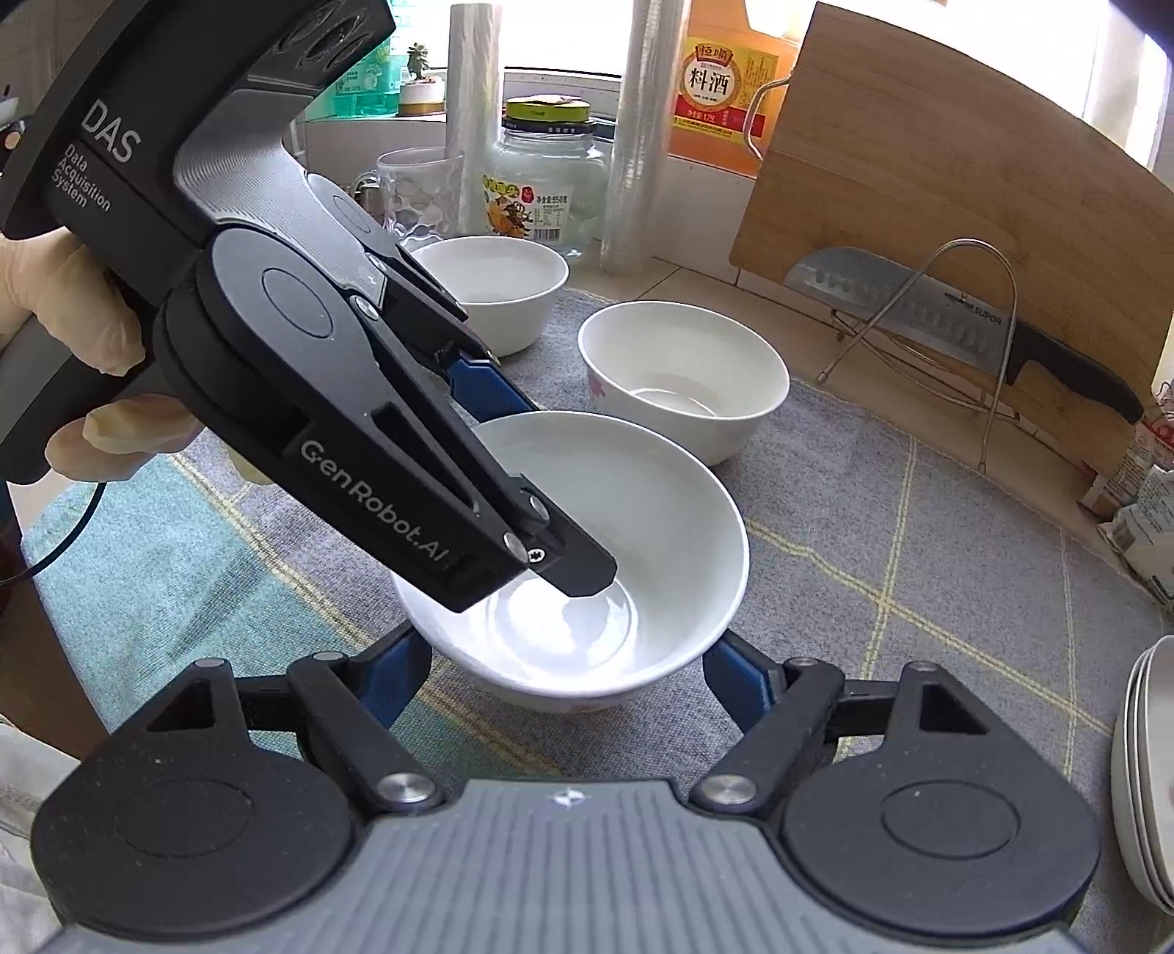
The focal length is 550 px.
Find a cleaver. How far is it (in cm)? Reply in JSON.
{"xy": [935, 316], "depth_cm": 29.6}
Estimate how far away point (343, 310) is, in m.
0.099
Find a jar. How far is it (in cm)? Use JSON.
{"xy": [544, 180], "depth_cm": 39.0}
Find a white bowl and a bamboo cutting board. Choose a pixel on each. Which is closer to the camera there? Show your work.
White bowl: pixel (687, 372), depth ≈ 31.5 cm
Bamboo cutting board: pixel (902, 147), depth ≈ 27.0 cm
Compare the depths: 27.0 < 31.5
Answer: bamboo cutting board
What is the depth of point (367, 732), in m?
0.068
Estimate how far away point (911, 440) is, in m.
0.329
